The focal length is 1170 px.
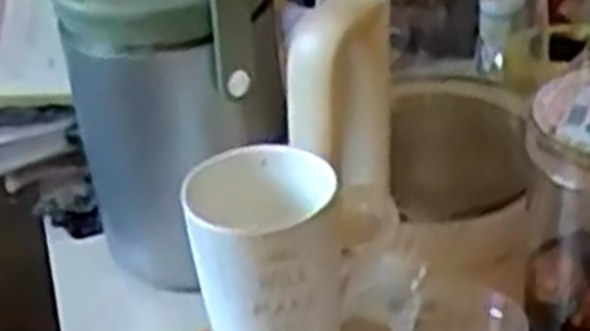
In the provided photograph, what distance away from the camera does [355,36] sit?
644 millimetres

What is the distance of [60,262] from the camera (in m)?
0.829

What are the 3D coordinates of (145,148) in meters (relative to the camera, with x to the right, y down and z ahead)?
(-0.096, -0.011, 0.757)

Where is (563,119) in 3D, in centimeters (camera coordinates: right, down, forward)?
(13.5, -2.3, 59.4)

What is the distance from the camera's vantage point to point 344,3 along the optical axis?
65.6cm

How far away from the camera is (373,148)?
0.669 metres

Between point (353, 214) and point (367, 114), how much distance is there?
5.9 cm

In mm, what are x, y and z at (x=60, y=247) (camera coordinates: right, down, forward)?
(-166, 58, 829)

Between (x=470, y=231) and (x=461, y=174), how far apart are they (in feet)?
0.136

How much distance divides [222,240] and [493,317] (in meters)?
0.146

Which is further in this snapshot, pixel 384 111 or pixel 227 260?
pixel 384 111

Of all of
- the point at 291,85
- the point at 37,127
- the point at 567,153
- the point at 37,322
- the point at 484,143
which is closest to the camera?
the point at 567,153

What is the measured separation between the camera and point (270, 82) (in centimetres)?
66.4

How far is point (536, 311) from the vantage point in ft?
2.143

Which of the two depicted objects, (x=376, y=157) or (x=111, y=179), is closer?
(x=376, y=157)

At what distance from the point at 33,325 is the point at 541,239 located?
3.067ft

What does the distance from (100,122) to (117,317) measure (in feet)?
0.423

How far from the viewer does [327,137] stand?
67.1cm

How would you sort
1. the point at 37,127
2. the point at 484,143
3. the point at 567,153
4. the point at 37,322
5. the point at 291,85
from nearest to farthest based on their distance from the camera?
the point at 567,153 → the point at 291,85 → the point at 484,143 → the point at 37,127 → the point at 37,322

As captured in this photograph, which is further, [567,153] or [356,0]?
[356,0]

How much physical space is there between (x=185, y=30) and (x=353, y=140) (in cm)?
11.3

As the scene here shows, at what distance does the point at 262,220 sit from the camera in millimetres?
612

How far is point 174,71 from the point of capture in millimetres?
684
